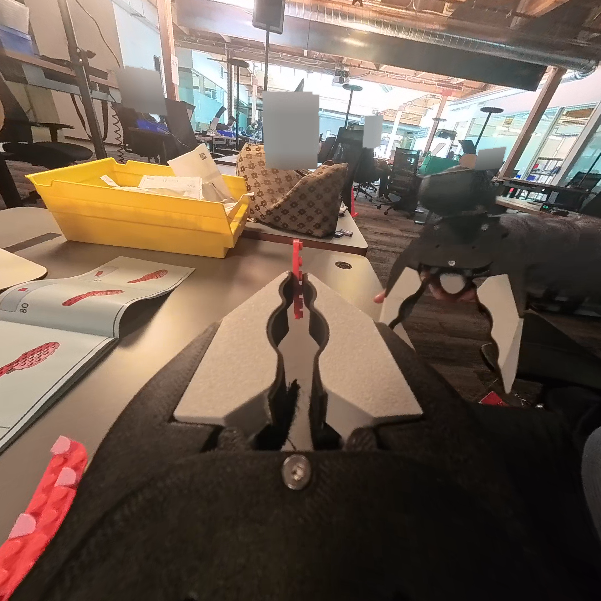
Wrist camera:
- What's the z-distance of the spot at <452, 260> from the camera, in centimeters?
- 24.5 cm
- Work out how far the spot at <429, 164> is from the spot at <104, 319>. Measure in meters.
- 4.525 m
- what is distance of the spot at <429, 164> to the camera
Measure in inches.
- 146.2 in
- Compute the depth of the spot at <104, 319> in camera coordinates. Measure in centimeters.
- 25.4 cm
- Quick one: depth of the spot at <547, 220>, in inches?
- 11.9 in
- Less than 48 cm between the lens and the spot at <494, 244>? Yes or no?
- Yes
